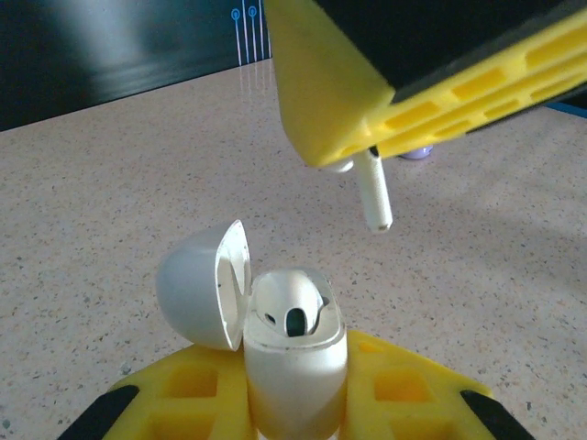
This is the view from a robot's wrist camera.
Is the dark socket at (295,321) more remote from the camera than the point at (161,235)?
no

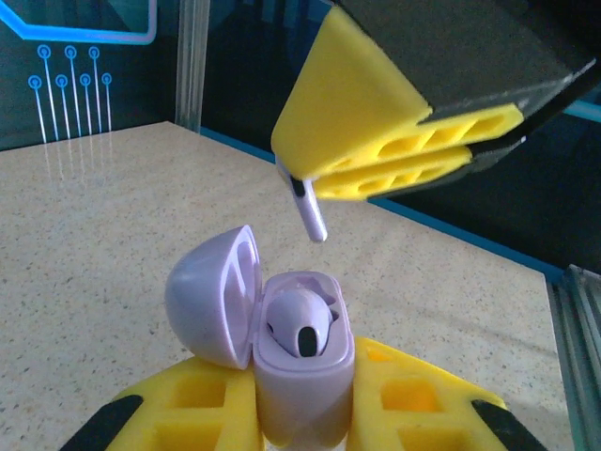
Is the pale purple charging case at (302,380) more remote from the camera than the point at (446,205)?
no

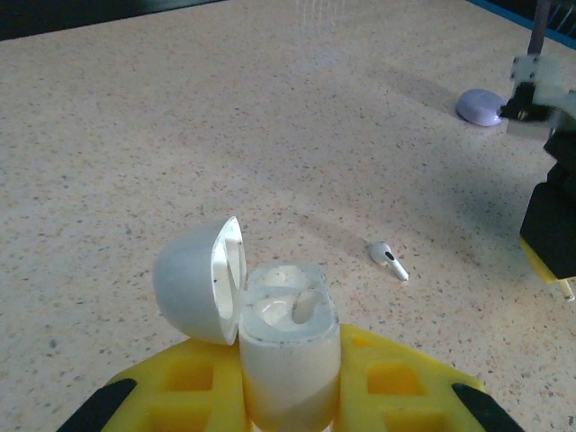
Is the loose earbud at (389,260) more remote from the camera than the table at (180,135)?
no

